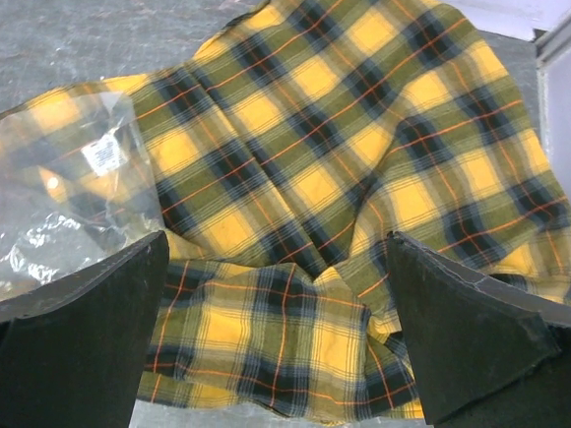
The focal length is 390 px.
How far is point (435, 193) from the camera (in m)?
0.439
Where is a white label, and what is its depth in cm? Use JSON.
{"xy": [104, 154], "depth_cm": 48.4}
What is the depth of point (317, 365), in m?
0.409
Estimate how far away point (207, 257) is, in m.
0.447
